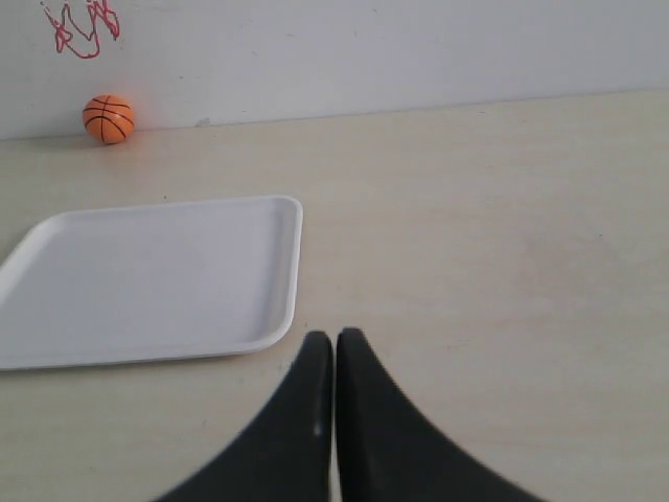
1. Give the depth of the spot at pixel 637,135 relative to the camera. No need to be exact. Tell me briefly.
Roughly 21 inches.
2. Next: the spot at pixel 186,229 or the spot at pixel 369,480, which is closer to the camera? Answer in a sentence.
It's the spot at pixel 369,480.
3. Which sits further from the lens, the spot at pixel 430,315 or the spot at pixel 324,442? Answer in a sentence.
The more distant is the spot at pixel 430,315.
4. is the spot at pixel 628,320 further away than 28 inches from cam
no
